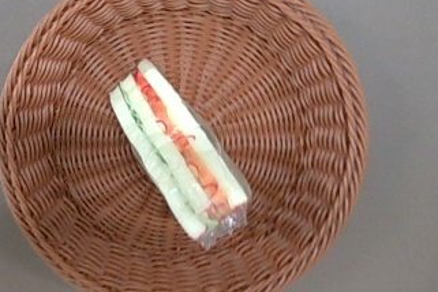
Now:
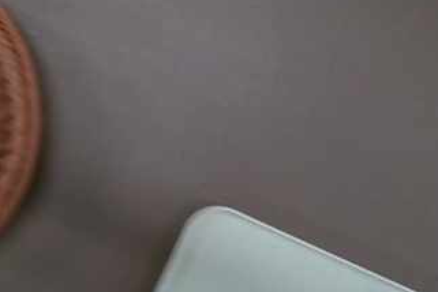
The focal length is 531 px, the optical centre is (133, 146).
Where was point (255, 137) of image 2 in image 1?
out of view
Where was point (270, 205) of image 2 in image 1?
out of view
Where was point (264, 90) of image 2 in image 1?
out of view
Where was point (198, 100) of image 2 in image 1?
out of view
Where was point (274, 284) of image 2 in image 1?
out of view
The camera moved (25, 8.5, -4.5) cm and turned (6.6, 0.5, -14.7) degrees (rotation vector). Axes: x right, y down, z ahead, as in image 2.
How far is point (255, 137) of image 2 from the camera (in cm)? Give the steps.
Match in image 1: out of view, so can't triangulate
Depth by eye ≈ 49.5 cm
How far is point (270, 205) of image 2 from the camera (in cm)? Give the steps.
Match in image 1: out of view, so can't triangulate
Depth by eye ≈ 49.9 cm
